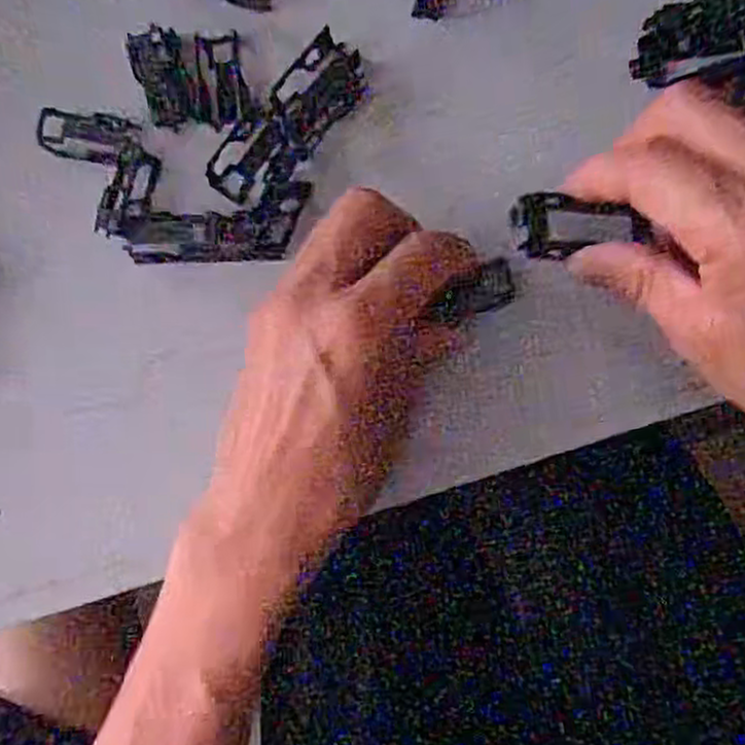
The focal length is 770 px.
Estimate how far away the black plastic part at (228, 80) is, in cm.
32.3
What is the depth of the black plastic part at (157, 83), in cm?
32.3
